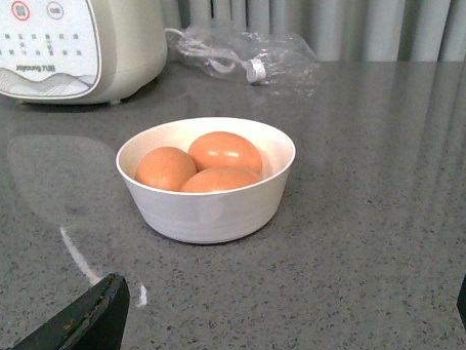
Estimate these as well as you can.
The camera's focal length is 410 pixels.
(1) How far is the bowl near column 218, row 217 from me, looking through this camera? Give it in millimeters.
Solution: It's 237 millimeters away.
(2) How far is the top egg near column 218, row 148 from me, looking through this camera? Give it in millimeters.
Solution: It's 293 millimeters away.
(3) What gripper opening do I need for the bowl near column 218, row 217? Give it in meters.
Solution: It measures about 0.096 meters.
